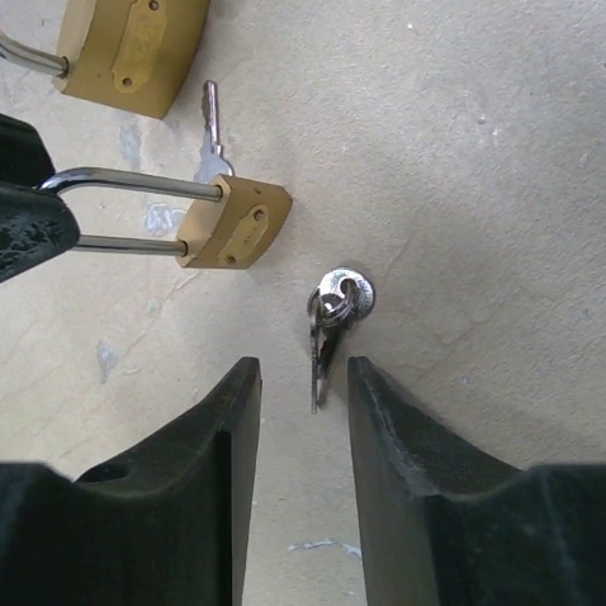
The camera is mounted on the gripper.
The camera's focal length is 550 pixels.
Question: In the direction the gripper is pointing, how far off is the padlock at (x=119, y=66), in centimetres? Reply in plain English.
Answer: For the fingertips to be even with the padlock at (x=119, y=66), the arm must advance 9.3 cm.

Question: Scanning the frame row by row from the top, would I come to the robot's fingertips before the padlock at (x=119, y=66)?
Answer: No.

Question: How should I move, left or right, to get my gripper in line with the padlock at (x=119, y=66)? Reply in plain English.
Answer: To bring the tool in line with the padlock at (x=119, y=66), nudge it left.

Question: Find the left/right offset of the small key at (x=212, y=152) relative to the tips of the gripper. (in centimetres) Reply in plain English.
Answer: Seen from the wrist camera, the small key at (x=212, y=152) is offset from the fingertips by 3.2 cm to the left.

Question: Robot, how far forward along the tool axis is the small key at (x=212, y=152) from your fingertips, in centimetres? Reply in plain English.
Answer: Along the gripper's pointing direction, the small key at (x=212, y=152) lies ahead of the fingertips by 7.8 cm.

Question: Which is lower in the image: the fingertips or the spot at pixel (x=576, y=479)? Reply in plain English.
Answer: The spot at pixel (x=576, y=479) is lower in the image.

